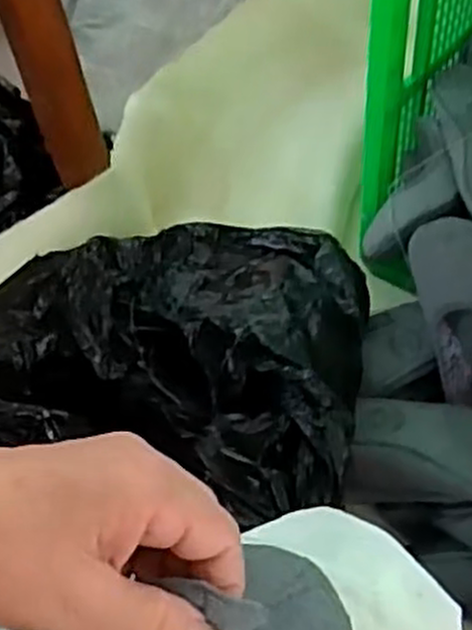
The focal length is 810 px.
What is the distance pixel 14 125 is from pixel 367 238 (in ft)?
1.775

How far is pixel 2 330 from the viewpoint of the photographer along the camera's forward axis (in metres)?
0.862

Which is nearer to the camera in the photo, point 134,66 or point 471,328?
point 471,328

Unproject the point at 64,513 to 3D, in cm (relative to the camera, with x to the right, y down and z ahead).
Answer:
(-5.6, 6.6, 27.2)

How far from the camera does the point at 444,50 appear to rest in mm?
925

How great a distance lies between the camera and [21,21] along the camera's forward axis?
0.729 meters

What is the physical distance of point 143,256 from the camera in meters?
0.828

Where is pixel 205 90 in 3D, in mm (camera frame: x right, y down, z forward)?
(-43, -336, 1241)

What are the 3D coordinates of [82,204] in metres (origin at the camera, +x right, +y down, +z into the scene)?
(-0.157, -0.113, 0.863)

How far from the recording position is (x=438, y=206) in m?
0.822

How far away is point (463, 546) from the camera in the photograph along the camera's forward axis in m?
0.736

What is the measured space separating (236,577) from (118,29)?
1.136m

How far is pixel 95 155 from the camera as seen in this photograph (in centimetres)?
86.5

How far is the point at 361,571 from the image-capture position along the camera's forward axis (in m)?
0.370

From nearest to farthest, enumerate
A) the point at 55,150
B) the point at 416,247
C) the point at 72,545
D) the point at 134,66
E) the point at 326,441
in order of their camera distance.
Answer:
the point at 72,545 → the point at 326,441 → the point at 416,247 → the point at 55,150 → the point at 134,66

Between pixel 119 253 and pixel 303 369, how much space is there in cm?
24.3

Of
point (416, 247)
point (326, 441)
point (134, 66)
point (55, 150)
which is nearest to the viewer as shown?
point (326, 441)

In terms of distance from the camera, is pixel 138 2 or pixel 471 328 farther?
pixel 138 2

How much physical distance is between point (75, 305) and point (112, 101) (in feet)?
2.043

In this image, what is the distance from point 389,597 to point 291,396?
33.7 cm

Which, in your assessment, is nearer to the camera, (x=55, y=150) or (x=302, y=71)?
(x=55, y=150)

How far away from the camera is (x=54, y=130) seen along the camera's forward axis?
2.743 ft

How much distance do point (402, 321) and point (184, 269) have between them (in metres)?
0.235
